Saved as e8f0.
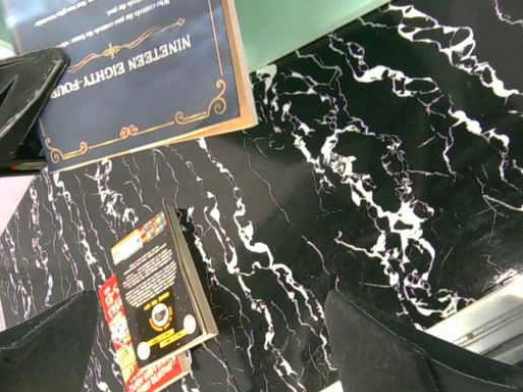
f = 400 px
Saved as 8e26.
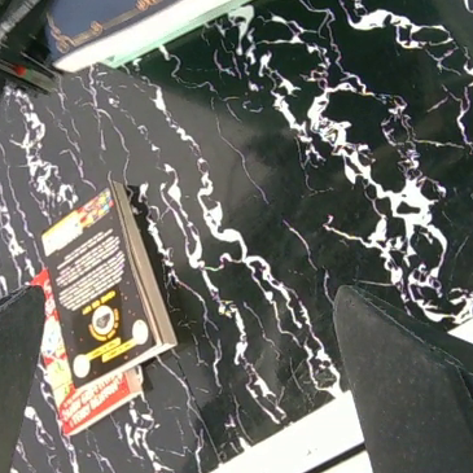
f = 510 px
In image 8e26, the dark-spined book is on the left.
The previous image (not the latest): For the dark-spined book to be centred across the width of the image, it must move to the right.
